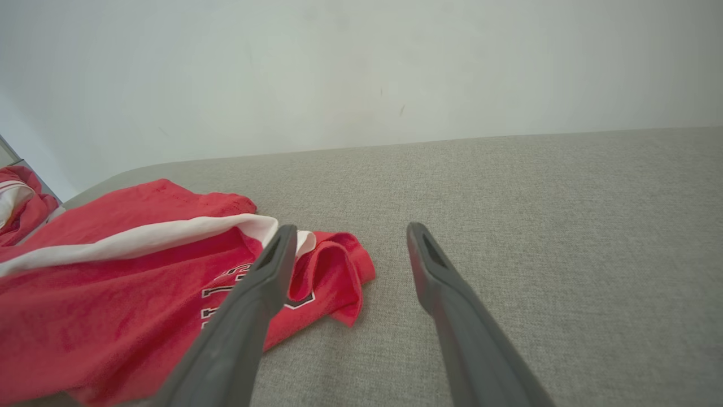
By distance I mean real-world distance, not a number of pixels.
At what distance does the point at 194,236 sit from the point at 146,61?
670 mm

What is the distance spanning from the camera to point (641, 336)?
0.401ft

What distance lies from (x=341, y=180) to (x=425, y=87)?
301mm

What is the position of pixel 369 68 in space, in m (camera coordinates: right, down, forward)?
(0.011, -0.277, 0.486)

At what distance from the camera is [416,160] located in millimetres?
308

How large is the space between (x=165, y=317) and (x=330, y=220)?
13.0 cm

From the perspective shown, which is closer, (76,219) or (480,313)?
(480,313)

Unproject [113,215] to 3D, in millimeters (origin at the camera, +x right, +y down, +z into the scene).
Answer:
(-191, -7, 205)

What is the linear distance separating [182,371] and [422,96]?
0.525 m

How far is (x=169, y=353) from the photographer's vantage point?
0.139 meters

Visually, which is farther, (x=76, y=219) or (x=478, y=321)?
(x=76, y=219)

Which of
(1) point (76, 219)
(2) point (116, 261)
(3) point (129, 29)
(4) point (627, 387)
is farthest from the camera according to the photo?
(3) point (129, 29)

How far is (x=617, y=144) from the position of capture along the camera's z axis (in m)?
0.262

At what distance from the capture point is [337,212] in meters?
0.240

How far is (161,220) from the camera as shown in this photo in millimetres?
204

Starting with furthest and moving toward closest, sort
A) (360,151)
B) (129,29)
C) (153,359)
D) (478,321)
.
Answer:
(129,29)
(360,151)
(153,359)
(478,321)

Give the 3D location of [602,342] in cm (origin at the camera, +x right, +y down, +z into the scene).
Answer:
(11.1, 5.4, 12.4)

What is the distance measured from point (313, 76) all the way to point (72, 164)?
0.905 metres

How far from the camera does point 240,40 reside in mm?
513

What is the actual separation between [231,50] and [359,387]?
629mm

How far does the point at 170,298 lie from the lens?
0.152 m

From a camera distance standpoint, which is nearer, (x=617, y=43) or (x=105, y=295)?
(x=105, y=295)

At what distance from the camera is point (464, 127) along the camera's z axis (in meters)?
0.501
